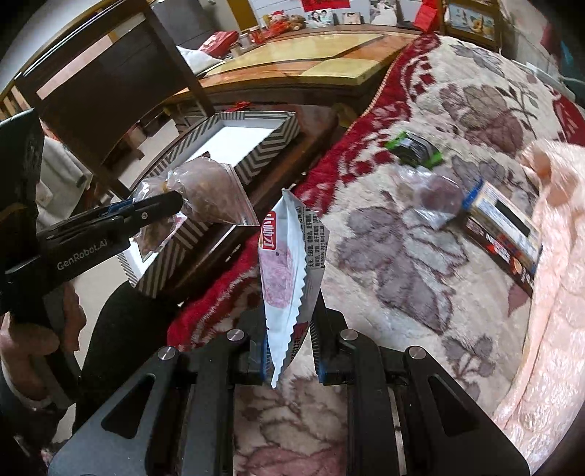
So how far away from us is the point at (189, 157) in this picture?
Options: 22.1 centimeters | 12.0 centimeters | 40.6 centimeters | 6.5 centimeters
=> 40.6 centimeters
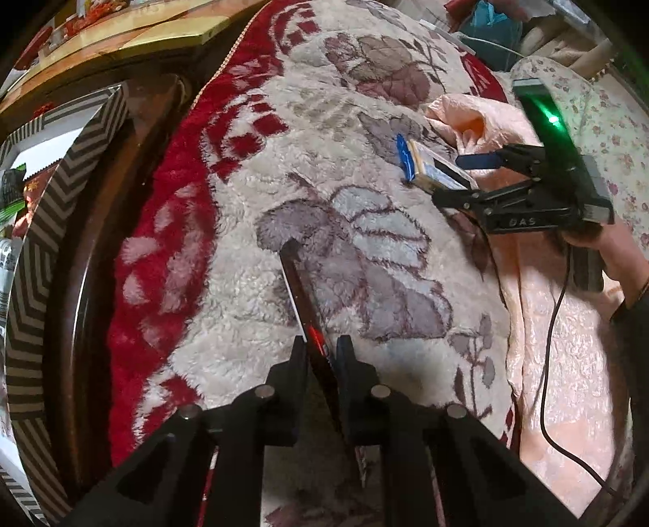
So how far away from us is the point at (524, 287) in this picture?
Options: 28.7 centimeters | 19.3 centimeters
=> 19.3 centimeters
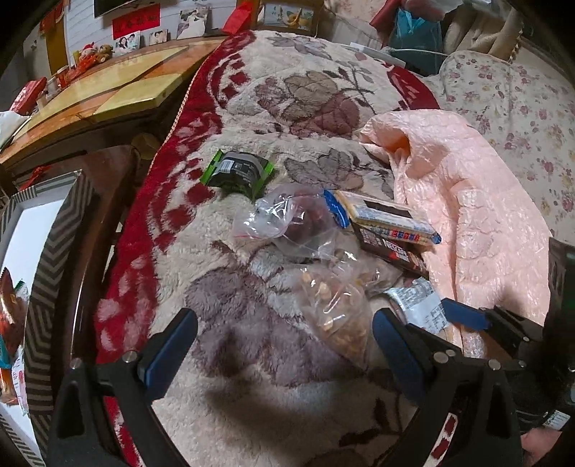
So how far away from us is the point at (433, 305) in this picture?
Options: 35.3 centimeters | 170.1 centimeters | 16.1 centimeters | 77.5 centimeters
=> 16.1 centimeters
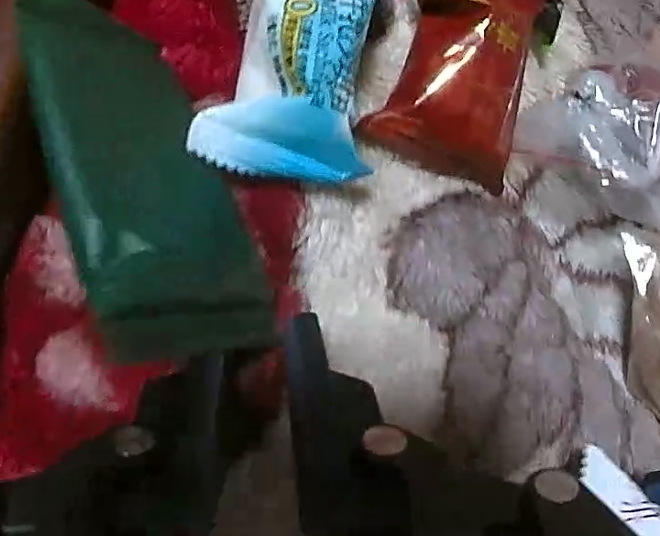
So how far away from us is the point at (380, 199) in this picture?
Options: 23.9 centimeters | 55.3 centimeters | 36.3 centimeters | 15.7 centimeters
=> 15.7 centimeters
